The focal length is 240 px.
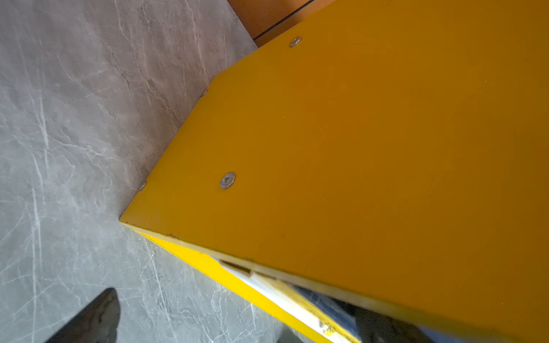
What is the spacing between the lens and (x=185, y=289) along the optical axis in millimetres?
256

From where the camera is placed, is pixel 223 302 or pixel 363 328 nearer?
pixel 363 328

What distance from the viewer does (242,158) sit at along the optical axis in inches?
5.54

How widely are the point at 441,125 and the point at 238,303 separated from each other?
0.990 ft

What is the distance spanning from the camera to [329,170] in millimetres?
97

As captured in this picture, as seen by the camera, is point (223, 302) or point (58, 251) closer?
point (58, 251)

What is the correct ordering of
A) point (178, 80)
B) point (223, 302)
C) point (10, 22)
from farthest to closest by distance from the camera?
point (223, 302)
point (178, 80)
point (10, 22)

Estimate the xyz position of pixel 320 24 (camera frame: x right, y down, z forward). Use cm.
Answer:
(3.3, -10.4, 18.7)

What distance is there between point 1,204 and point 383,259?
0.782ft

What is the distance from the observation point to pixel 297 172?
0.107 m

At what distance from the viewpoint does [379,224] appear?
0.075m

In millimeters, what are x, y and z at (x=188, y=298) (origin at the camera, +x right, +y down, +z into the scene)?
(-95, 130, 258)

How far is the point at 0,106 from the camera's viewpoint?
0.491 ft

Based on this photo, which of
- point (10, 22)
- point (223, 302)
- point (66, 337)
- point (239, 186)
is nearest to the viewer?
point (66, 337)

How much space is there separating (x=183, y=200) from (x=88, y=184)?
108 millimetres

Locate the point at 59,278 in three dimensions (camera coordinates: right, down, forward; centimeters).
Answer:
(-17.2, 8.1, 17.2)

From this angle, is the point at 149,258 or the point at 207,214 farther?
the point at 149,258

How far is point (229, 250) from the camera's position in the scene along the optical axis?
0.340 feet

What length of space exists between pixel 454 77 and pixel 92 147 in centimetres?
24.4

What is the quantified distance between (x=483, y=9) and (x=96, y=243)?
0.903 feet

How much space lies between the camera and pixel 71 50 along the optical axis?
7.27 inches

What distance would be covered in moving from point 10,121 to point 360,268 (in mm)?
243

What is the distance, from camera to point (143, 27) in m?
0.235
